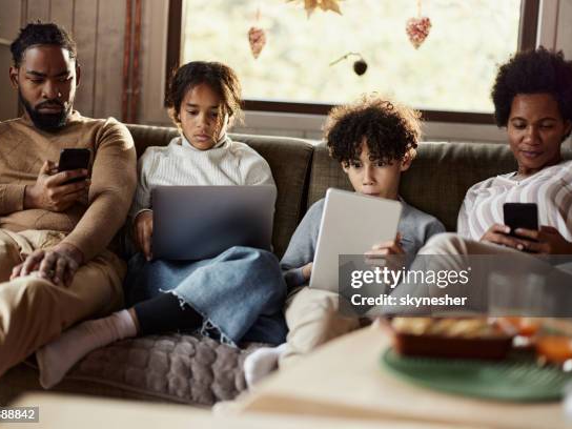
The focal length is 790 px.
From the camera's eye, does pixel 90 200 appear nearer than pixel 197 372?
No

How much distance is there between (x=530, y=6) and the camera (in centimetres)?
320

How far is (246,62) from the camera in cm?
336

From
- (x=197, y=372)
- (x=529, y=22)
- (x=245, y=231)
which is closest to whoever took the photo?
(x=197, y=372)

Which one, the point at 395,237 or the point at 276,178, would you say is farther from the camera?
the point at 276,178

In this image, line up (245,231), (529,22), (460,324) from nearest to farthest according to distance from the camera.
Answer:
(460,324), (245,231), (529,22)

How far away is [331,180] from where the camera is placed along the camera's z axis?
258cm

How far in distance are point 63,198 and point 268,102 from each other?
1254mm

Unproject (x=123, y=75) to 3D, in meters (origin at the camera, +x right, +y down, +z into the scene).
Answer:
(-0.68, -0.58, 3.28)

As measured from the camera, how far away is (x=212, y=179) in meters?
2.52

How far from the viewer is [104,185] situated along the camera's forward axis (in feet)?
7.62

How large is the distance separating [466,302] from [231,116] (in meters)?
1.09

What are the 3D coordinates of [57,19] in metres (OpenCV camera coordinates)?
(-0.96, -0.82, 3.30)

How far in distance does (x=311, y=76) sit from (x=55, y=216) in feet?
4.67

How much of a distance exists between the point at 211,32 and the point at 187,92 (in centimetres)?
88

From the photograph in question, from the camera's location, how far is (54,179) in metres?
2.22

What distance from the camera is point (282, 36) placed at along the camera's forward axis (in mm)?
3336

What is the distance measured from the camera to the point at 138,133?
274cm

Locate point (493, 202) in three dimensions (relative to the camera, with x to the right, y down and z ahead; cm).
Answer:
(62, -4, 235)

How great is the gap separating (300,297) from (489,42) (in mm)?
1715

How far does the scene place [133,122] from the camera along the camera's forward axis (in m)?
3.30

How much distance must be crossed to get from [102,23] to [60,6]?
7.6 inches

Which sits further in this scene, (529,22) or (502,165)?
(529,22)
